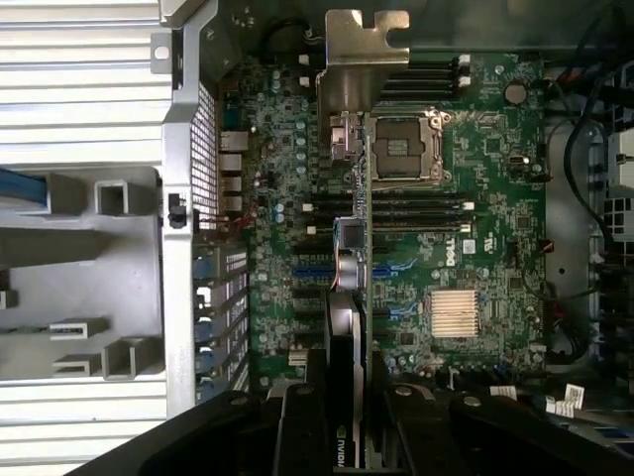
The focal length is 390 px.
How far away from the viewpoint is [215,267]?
10.28 inches

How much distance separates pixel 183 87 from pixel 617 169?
31.6cm

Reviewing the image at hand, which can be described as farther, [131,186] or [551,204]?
[551,204]

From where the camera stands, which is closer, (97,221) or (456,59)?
(456,59)

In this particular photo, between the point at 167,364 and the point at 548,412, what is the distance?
0.990 feet

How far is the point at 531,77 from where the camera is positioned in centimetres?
37.0

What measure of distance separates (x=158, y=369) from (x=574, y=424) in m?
0.374

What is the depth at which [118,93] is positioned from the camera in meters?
0.388

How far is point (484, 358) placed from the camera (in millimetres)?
375

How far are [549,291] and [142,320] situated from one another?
1.333 ft

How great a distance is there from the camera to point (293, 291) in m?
0.370

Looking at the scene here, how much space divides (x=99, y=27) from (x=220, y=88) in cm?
16.2

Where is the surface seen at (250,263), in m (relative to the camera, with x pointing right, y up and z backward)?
(-0.064, -0.020, -0.370)

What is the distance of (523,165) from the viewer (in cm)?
37.0

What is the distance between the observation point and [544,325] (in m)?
0.374

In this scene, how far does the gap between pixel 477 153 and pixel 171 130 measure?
11.00 inches

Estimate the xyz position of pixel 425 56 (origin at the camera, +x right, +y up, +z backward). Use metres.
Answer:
(0.101, 0.175, -0.366)

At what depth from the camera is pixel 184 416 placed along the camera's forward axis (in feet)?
0.324

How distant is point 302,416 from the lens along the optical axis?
9.8cm

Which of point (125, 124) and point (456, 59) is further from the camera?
point (125, 124)

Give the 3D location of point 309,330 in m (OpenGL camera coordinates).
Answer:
(-0.008, -0.083, -0.369)
